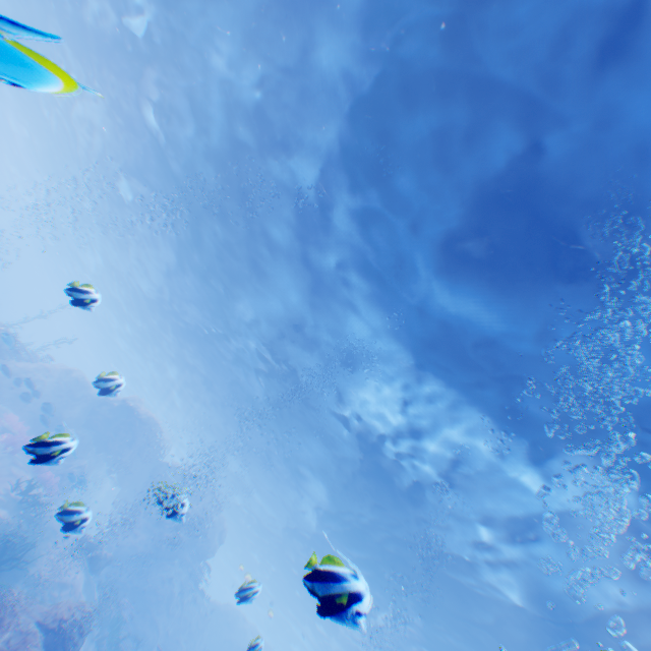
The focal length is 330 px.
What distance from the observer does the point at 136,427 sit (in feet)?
75.1

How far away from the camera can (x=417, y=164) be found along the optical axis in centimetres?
889

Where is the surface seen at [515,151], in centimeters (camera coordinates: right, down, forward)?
(430, -396, 738)

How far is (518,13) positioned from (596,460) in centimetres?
1071

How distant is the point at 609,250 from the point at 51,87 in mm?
9237

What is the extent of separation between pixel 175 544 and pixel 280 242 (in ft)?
73.9

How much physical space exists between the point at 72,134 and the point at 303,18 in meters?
24.3

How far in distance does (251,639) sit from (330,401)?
9960 millimetres

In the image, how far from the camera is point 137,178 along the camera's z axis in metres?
20.2

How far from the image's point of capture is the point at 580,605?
10.9 m

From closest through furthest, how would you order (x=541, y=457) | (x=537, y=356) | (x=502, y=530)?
(x=537, y=356)
(x=541, y=457)
(x=502, y=530)

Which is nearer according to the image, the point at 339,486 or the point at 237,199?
the point at 237,199

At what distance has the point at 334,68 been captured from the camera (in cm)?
939

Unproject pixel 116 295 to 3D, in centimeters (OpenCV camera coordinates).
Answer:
(-2143, -308, 3338)

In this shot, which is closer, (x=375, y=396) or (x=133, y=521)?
(x=375, y=396)

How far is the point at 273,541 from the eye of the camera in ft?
100

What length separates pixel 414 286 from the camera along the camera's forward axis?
10.4 metres

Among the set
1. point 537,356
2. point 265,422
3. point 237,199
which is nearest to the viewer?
point 537,356

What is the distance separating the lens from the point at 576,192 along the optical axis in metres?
6.97

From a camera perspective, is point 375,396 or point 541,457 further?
point 375,396

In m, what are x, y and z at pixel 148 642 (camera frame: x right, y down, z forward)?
(-9.50, 16.96, 17.42)

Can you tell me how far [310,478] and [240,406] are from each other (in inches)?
277

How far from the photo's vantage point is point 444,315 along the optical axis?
10.1m
